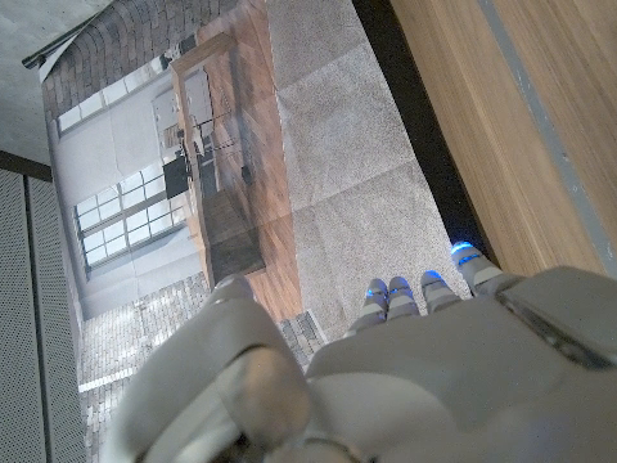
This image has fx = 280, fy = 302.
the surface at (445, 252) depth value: 430 mm
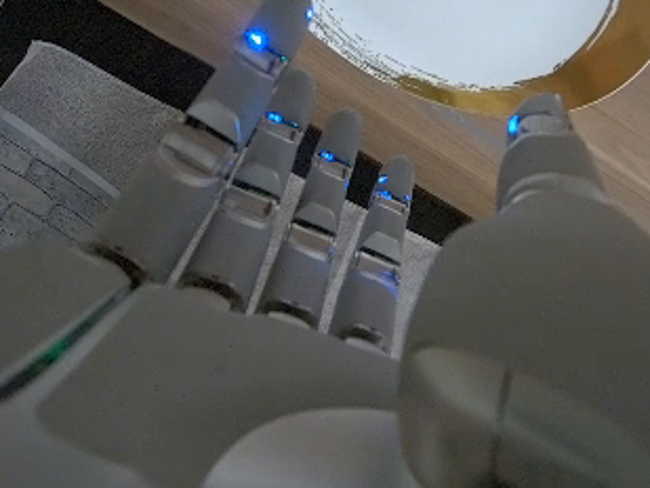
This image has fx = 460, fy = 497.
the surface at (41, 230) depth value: 538 mm
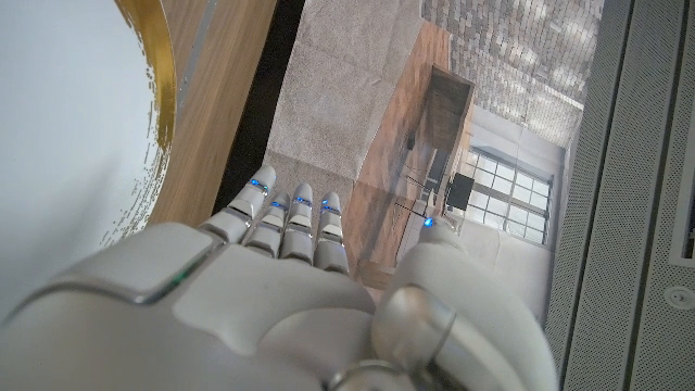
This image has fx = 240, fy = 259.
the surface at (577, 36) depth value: 671 mm
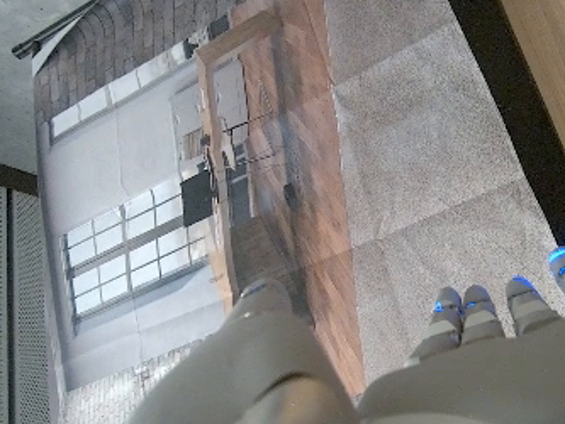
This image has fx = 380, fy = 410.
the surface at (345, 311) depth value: 472 mm
